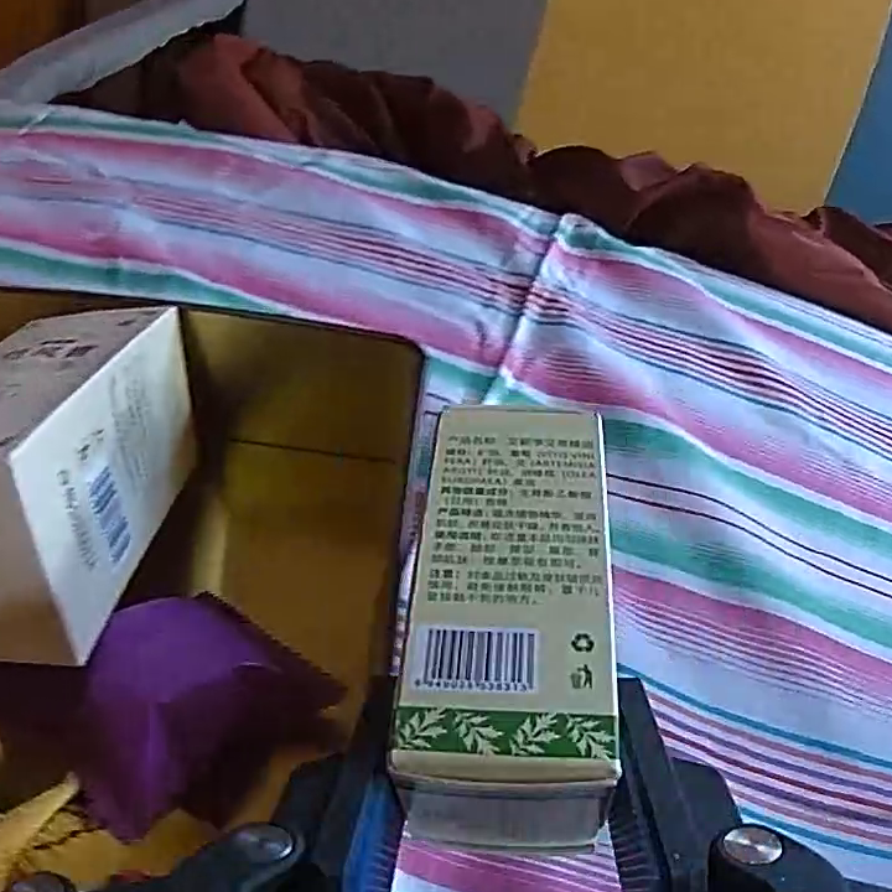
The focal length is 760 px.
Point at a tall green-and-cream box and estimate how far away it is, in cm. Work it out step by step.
Location: (514, 587)
Edge pixels: (406, 624), (616, 634)
Size in the image = √((616 - 406)² + (634 - 624)²) = 210 px
True size ≈ 3.0 cm
Depth = focal length × true size / size in the image = 760 × 3.0 / 210 = 10.9 cm
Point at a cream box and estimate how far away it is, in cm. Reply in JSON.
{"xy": [37, 488], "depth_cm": 12.6}
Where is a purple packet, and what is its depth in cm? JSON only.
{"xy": [186, 711], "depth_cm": 14.4}
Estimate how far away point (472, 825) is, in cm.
10.1
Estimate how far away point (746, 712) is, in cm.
20.6
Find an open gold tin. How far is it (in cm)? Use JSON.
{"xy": [310, 377], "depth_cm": 21.1}
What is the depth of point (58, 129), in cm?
37.6
